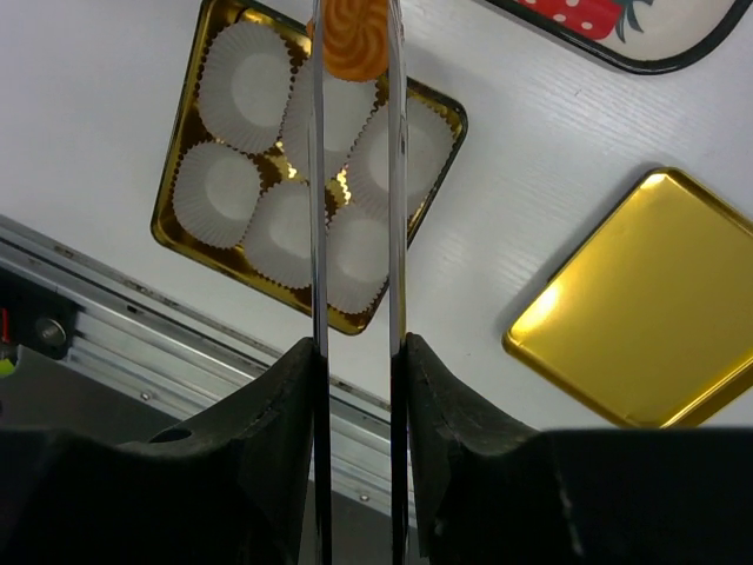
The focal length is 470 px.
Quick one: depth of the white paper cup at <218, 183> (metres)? 0.343 metres
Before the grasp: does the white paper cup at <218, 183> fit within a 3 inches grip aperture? yes
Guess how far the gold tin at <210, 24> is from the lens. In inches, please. 10.8 inches
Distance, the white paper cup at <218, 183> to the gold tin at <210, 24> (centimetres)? 10.7 centimetres
